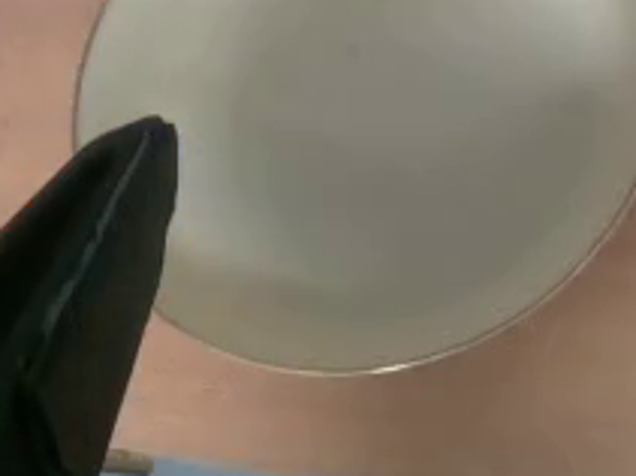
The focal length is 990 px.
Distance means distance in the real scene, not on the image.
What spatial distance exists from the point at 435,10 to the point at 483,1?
0.012 m

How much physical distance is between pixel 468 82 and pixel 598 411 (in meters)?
0.083

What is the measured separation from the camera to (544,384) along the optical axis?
0.204 meters

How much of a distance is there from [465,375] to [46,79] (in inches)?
5.27

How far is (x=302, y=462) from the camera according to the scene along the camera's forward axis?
0.215 meters

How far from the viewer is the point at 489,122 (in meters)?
0.227

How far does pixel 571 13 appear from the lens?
23.2cm

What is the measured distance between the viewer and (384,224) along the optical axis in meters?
0.226

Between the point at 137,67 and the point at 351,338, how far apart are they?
0.092 metres

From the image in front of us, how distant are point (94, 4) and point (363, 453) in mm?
140

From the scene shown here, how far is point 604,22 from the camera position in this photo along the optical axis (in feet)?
0.745

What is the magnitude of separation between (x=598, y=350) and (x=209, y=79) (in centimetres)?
11.7

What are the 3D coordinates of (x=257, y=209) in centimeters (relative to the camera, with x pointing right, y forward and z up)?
(-1.3, 23.6, 0.7)

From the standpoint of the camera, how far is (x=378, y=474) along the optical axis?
209 millimetres

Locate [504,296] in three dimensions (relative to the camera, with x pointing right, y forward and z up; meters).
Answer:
(0.040, 0.209, -0.012)

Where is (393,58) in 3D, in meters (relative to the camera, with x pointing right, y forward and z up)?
(0.018, 0.240, 0.044)

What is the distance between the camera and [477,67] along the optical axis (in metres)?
0.233

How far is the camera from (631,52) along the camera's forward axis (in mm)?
221
